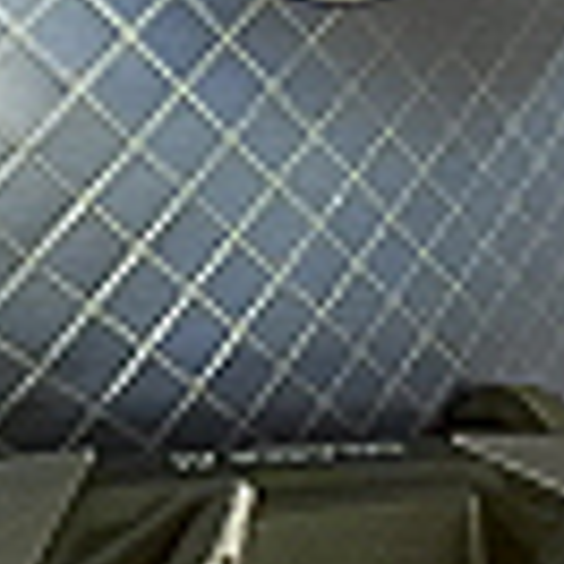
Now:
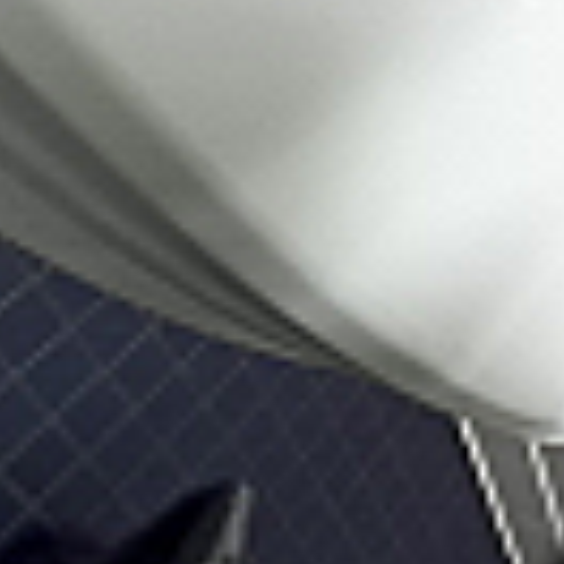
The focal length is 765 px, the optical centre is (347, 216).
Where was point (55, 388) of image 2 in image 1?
[457, 268]
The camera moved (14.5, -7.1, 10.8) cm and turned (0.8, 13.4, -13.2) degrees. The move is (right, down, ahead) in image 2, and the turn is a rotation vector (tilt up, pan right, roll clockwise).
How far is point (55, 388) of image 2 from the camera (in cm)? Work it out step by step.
In image 1: (457, 268)
Lens distortion: small
With the camera's turn undone = (457, 268) rotated by (-0.8, -13.4, 13.2) degrees = (263, 282)
Parallax in x = 263 - 55 = 208 px
Pixels from centre = 263 - 347 = -84 px
Depth = (focal length * move right - pixels from centre * move ahead) / parallax = (765 * 14.5 - (-84) * 10.8) / 208 = (11092.5 - (-907.2)) / 208 = 11999.7 / 208 = 57.7 cm
